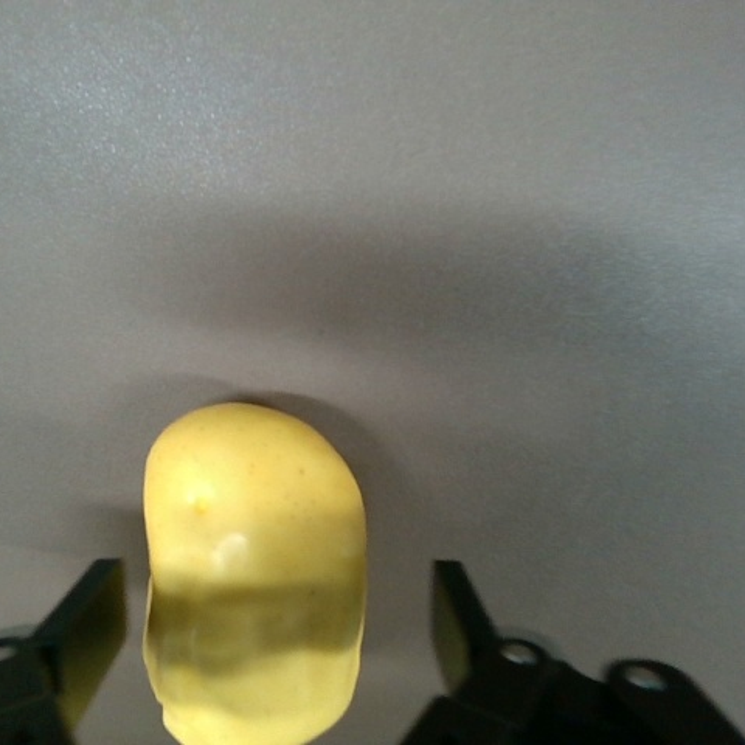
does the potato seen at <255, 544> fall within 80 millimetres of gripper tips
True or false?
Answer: True
